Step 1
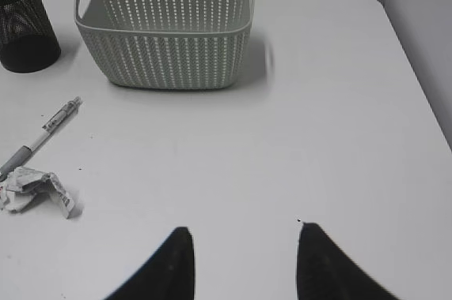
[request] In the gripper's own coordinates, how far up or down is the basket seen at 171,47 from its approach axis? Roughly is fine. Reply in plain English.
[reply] Viewed through the wrist-mounted camera, the basket seen at 171,47 is displaced vertically from the gripper's boresight by 23 millimeters up.
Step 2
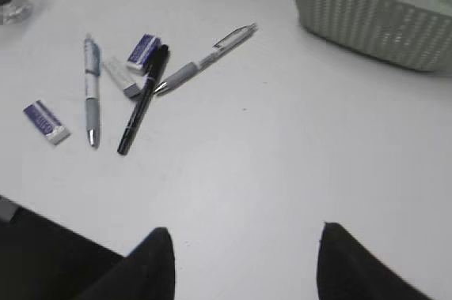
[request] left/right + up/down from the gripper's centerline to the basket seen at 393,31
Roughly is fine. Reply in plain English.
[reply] Lining up the fingers on the basket seen at 393,31 means moving them 145 millimeters to the right and 43 millimeters up.
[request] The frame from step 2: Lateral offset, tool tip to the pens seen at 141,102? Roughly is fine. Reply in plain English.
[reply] The lateral offset of the pens seen at 141,102 from the gripper fingertips is 102 millimeters to the left.
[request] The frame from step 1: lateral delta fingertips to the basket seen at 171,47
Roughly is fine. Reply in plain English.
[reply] Lining my fingers up with the basket seen at 171,47 takes a sideways move of 78 millimeters to the left.
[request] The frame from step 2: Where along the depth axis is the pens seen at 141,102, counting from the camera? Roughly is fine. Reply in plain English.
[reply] The pens seen at 141,102 sit 393 millimeters from the camera.
